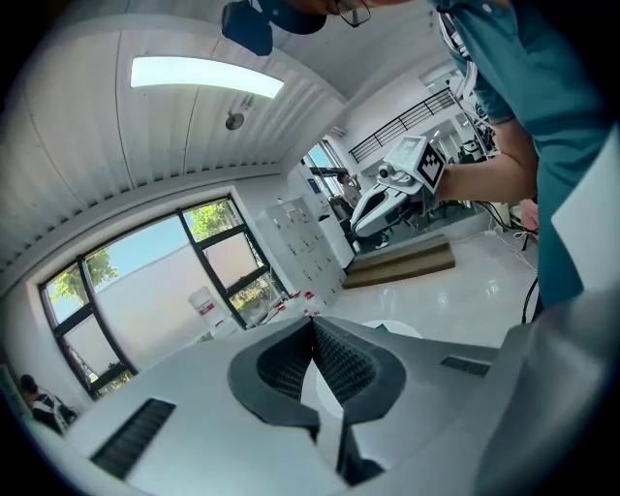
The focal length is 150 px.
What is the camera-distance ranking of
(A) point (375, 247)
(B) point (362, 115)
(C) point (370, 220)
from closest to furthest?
(C) point (370, 220) < (A) point (375, 247) < (B) point (362, 115)

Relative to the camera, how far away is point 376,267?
291.8 cm

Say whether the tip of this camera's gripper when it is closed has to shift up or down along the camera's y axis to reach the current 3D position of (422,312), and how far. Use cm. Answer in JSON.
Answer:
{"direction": "down", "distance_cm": 78.2}

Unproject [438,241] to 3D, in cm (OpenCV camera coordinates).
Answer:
(227.9, -7.6, 211.5)

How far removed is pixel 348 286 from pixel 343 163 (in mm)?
7294

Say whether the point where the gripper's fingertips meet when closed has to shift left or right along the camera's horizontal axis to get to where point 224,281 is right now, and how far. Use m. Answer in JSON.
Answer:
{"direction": "left", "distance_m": 1.586}

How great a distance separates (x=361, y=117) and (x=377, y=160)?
2.80 metres

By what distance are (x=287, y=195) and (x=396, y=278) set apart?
310.9 centimetres

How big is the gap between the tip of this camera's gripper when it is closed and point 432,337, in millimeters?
1863

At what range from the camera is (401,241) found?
2.98m

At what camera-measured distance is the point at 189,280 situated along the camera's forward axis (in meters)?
2.06

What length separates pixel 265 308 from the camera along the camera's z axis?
9.028ft

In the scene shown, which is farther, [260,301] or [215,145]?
[260,301]

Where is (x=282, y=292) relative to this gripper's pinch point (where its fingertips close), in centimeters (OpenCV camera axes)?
(-60.7, 94.7, 294.5)

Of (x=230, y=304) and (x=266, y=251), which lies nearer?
(x=230, y=304)

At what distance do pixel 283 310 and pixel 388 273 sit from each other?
2.01 meters

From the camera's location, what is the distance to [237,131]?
6.110ft

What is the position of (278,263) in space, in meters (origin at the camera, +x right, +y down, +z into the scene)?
(-0.627, 0.359, 2.854)

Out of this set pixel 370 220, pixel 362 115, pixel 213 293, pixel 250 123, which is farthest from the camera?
pixel 362 115

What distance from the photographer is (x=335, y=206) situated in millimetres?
4835

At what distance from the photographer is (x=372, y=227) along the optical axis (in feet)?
0.74

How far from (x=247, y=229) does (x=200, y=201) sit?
3.670 feet

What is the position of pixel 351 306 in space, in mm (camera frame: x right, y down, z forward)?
(732, 1083, 2446)

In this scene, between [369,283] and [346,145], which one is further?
[346,145]

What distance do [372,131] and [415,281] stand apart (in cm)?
907.9

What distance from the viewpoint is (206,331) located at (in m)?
2.00

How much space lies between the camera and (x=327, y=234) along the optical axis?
332.2 cm
